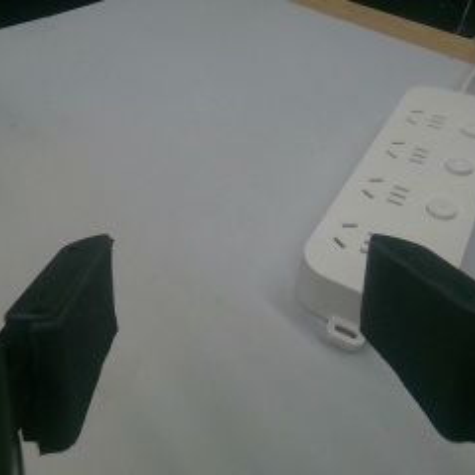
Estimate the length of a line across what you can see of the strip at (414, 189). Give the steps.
True size ≈ 7.0 cm
Edges: (364, 156), (471, 228)
Apparent size = √((471 − 364)² + (228 − 156)²) = 129 px
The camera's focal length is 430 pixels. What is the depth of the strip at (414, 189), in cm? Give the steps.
Distance from the camera = focal length × true size ÷ apparent size = 430 × 7.0 ÷ 129 = 23.3 cm
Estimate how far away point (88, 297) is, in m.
0.08
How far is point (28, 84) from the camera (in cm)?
42.3
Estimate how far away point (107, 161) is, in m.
0.33
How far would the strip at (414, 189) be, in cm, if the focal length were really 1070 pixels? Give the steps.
Distance from the camera = focal length × true size ÷ apparent size = 1070 × 7.0 ÷ 129 = 58.1 cm
